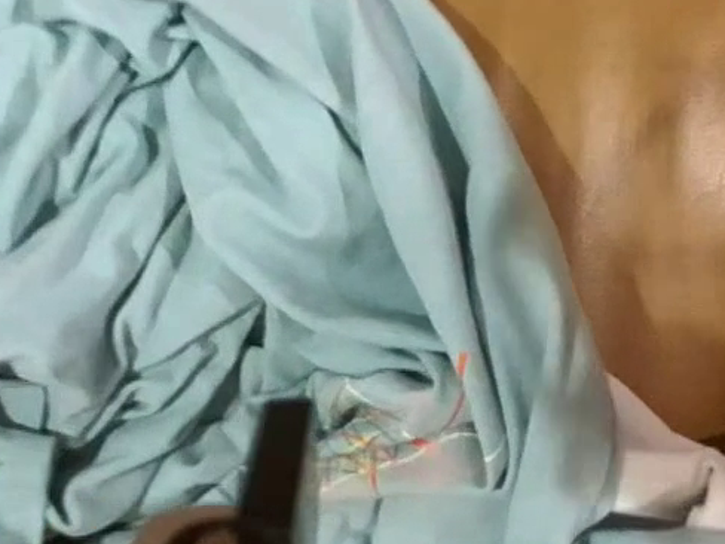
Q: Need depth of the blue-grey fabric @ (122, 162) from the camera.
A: 0.323 m
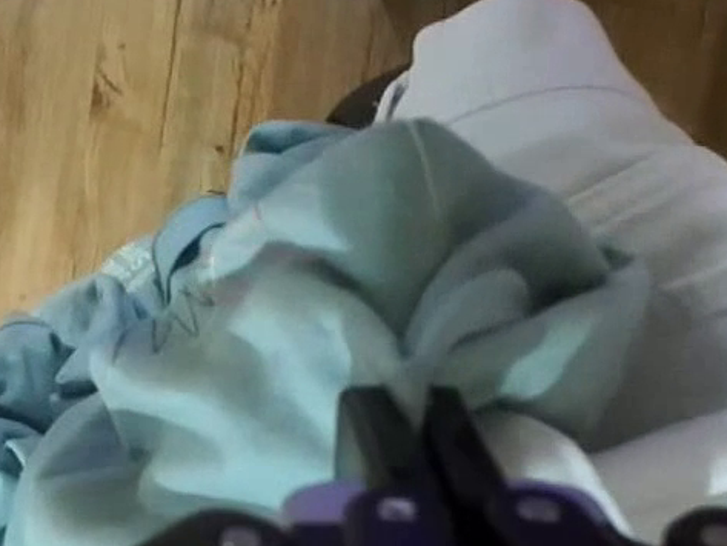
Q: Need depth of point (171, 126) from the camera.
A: 1.290 m
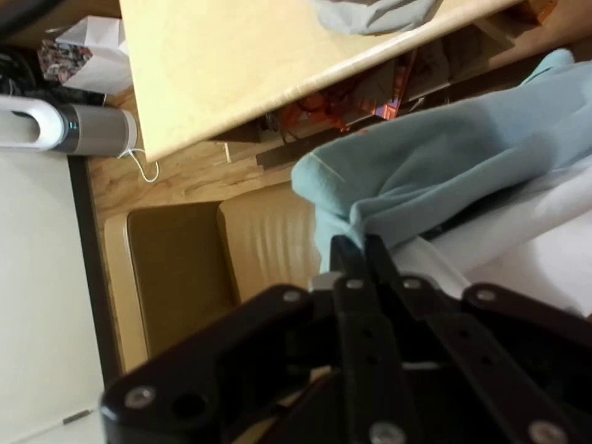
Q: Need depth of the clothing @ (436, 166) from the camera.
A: 0.178 m
